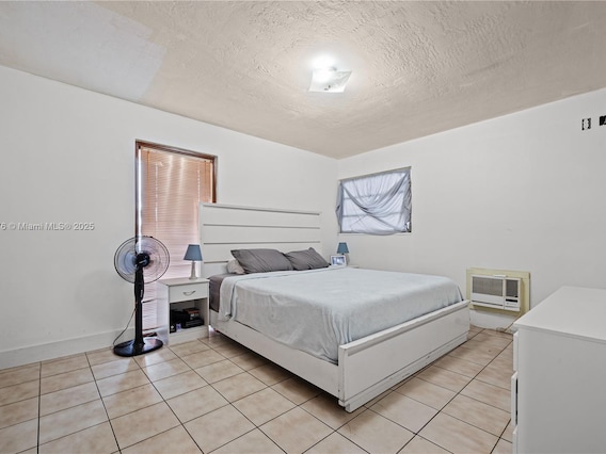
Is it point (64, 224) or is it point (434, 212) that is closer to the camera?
point (64, 224)

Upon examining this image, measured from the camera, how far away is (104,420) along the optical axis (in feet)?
5.85

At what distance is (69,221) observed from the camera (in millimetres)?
2812

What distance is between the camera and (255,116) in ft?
11.6

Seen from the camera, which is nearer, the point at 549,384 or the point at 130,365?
the point at 549,384

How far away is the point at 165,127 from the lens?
343cm

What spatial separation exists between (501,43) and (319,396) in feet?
9.33

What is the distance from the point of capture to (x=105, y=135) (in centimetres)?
301

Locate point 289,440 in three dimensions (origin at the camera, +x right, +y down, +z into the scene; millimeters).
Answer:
(-74, 1170, 1630)

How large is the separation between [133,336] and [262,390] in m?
1.81

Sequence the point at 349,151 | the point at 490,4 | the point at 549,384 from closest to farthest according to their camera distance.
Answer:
1. the point at 549,384
2. the point at 490,4
3. the point at 349,151

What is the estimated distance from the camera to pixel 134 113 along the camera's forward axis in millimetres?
3211

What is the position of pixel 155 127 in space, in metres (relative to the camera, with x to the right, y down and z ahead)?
(-1.67, -1.13, 3.35)

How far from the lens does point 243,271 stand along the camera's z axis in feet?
11.5

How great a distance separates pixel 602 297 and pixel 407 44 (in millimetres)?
1973

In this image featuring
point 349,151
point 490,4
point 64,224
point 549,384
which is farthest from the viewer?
point 349,151

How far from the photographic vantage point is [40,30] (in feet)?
6.70

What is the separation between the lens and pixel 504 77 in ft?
8.66

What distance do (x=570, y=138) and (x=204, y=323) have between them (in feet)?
14.0

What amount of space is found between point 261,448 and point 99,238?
2533mm

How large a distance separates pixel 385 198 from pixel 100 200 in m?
3.70

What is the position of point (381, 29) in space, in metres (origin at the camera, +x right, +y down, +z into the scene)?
(0.53, -1.34, 2.03)
